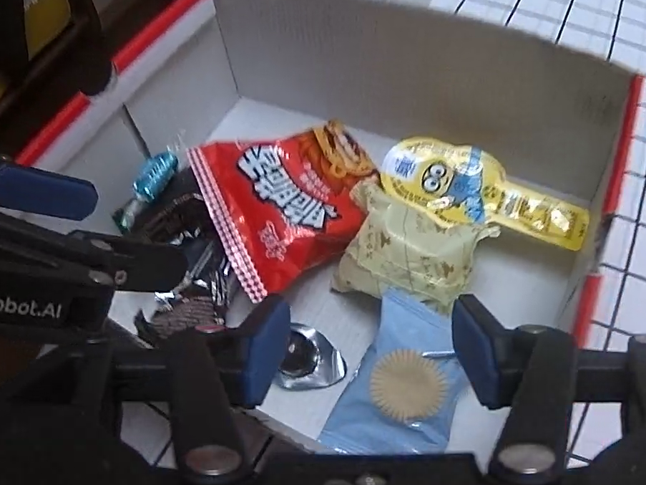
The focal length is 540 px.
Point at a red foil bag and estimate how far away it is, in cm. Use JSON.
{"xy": [282, 209], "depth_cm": 27.5}
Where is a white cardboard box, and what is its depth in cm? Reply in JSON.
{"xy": [250, 57], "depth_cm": 36.8}
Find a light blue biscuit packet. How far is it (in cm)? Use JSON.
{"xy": [357, 426], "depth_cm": 23.5}
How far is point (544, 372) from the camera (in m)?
0.08
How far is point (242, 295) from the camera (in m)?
0.29
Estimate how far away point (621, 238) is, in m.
0.30
